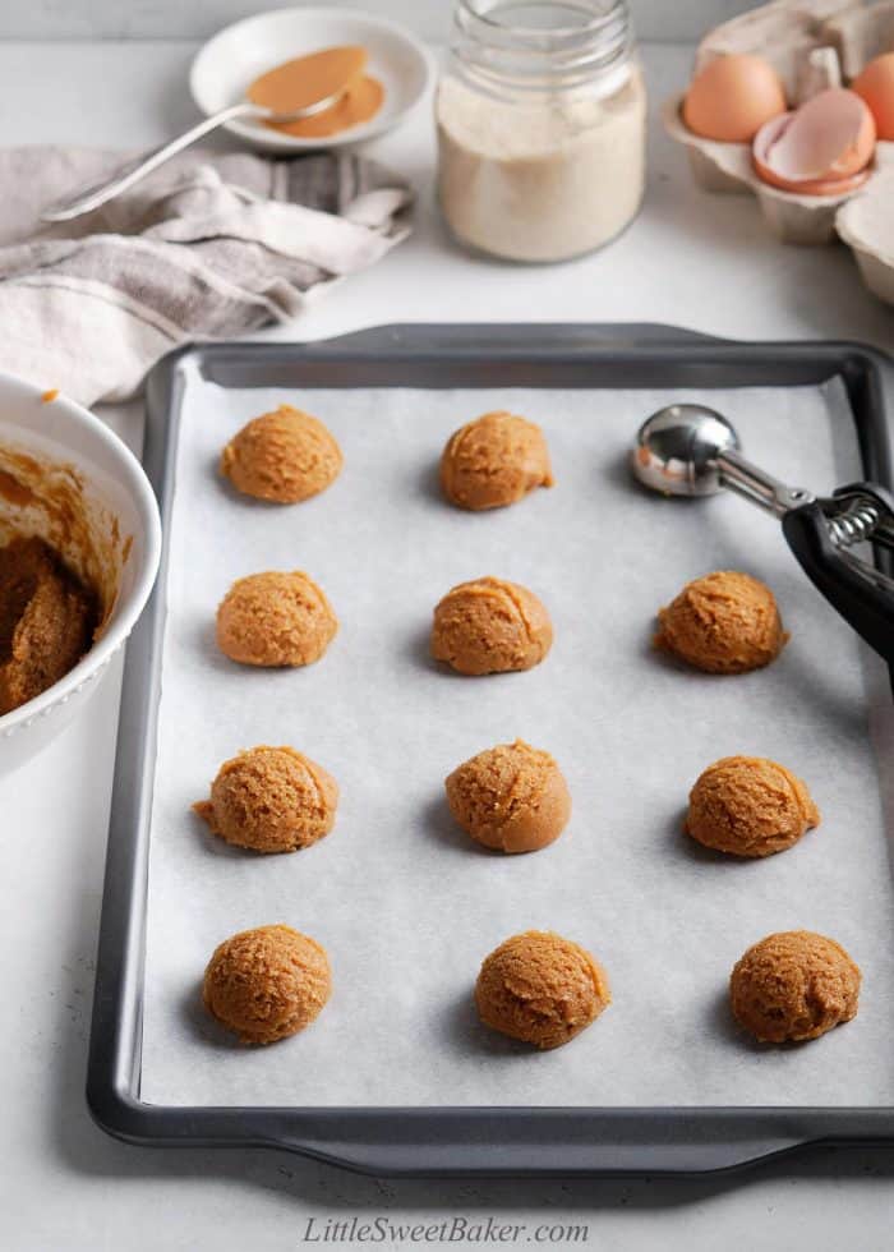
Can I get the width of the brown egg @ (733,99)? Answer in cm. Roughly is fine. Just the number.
4

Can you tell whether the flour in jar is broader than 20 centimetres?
Nope

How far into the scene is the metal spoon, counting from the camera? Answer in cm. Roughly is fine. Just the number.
107

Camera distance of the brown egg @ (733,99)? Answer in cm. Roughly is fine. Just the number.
106

